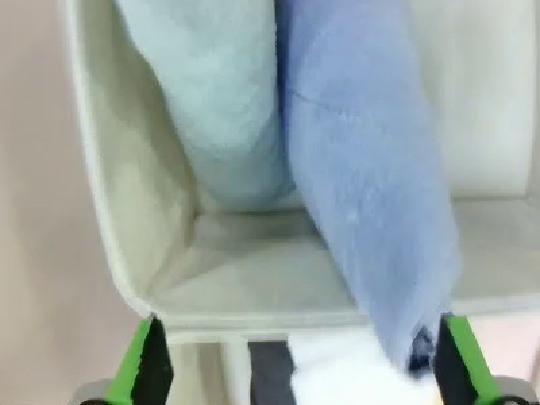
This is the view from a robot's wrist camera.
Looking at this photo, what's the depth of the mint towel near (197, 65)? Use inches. The camera is separated from the mint towel near (197, 65) by 8.0 in.
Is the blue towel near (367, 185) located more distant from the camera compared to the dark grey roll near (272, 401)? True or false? False.
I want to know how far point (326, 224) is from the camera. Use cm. The estimated depth of point (326, 224) from the camera is 22.2 cm.
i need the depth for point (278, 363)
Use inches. From the viewpoint of this photo, point (278, 363) is 12.7 in away.
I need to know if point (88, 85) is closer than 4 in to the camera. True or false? False.
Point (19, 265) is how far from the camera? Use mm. From the viewpoint of this photo, point (19, 265) is 408 mm away.
